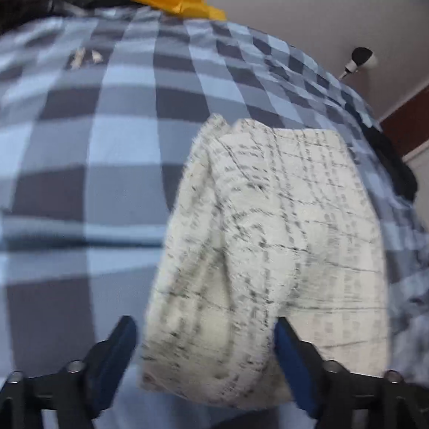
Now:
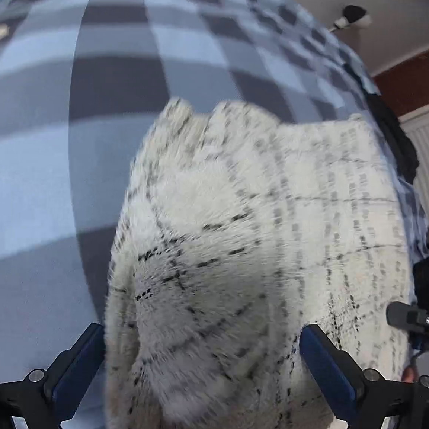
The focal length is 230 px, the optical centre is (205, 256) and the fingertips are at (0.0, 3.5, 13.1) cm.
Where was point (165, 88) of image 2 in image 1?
[207, 110]
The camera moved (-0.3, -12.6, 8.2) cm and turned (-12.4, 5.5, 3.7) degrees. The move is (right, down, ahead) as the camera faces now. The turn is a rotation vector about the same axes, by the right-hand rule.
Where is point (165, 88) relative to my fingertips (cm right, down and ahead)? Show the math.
Match in image 1: (207, 110)
Lens distortion: too large to triangulate
Depth ≈ 14.4 cm
Right of the camera ≈ -3.2 cm
Down from the camera ≈ -13.3 cm
From the fingertips = (right, down, depth) - fingertips = (-3.2, -13.3, 14.4) - (0.0, 3.5, 13.1) = (-3.2, -16.8, 1.3) cm
Is that point where the fingertips would close? no
